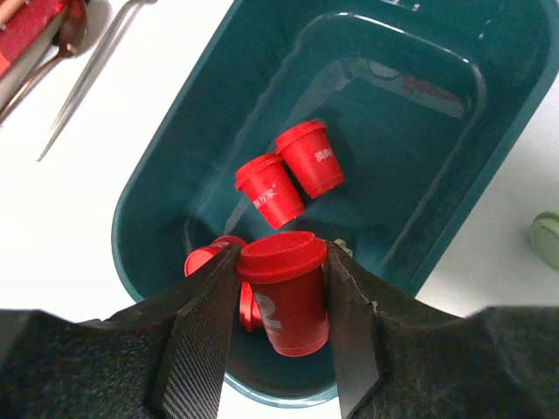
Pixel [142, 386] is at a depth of 6.0 cm.
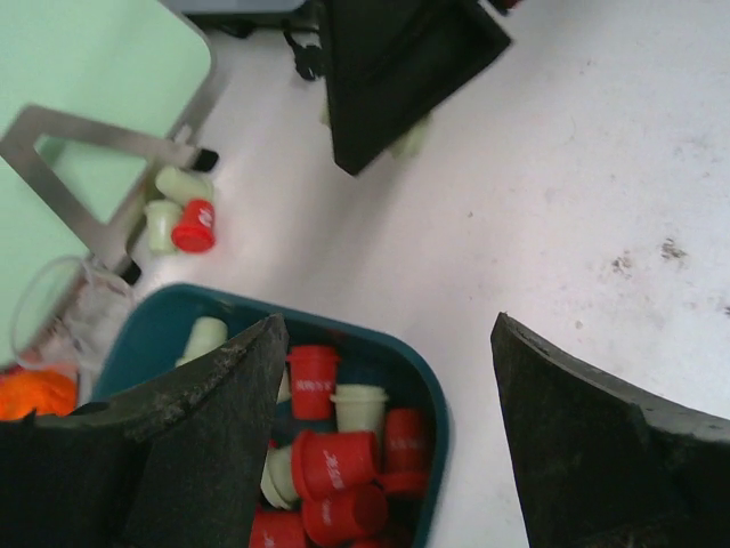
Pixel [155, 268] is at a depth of 41.4 cm.
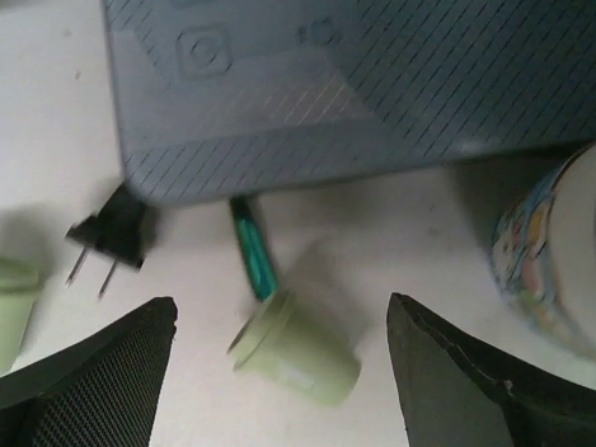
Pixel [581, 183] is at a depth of 13.1 cm.
